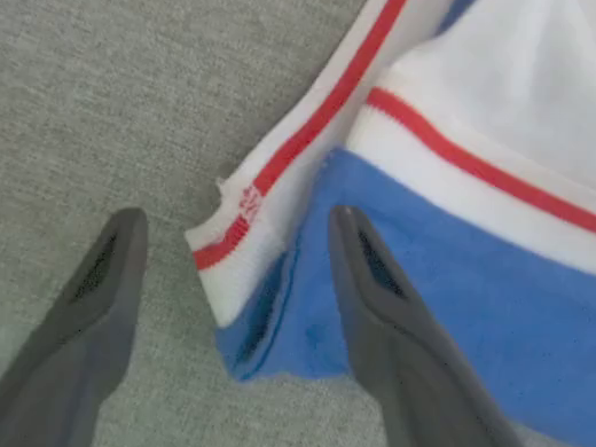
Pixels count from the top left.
From this vantage point, how far off is the point at [29, 41]? -> about 11.3 cm
From this vantage point, how far off is the point at [439, 161]? -> about 12.8 cm
From this vantage point, how far off is the point at [101, 6]? -> about 11.7 cm
From this vantage point, how far off is the point at [440, 179]? -> about 12.9 cm
From this vantage point, how far off is the point at [110, 143]? -> about 12.0 cm
From this vantage point, how far off is the point at [547, 425]? -> about 15.7 cm
